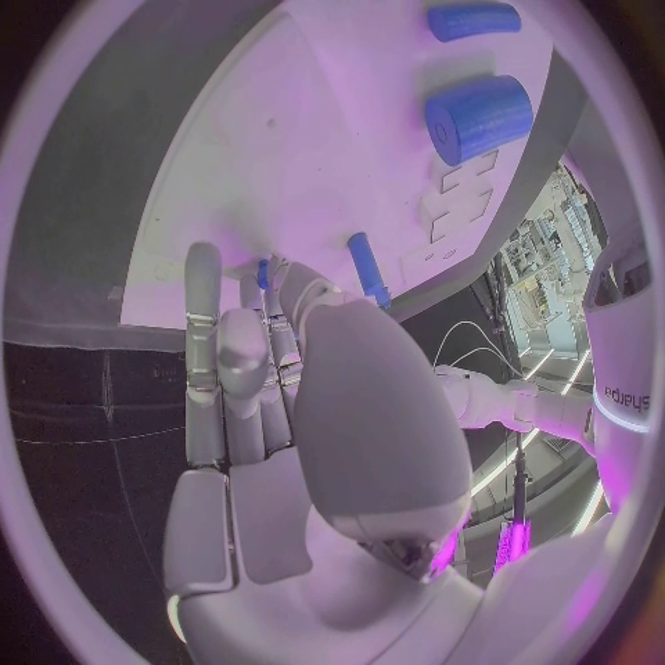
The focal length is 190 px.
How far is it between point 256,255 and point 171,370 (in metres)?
0.741

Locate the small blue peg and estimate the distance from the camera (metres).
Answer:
(262, 272), 0.125 metres

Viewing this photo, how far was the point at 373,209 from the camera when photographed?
133mm

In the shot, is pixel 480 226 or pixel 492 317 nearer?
pixel 480 226

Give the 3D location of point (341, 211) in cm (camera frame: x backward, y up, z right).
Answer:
(-12.6, 7.1, 1.1)

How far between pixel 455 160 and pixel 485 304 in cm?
82.6

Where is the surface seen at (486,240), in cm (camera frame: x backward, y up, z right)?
(-26.4, 14.1, 31.2)

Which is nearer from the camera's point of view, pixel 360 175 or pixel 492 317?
pixel 360 175

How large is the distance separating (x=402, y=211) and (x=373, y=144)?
71 mm

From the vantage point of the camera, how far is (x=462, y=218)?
0.453 feet

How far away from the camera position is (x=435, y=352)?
759mm

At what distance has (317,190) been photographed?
104 millimetres

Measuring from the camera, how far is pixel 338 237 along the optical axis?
0.152 meters

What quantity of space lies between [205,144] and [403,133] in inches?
4.13

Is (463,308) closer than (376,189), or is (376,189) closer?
(376,189)

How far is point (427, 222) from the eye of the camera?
14.4 cm

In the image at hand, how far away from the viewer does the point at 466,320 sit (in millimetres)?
690

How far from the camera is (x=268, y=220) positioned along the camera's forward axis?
11.1 centimetres
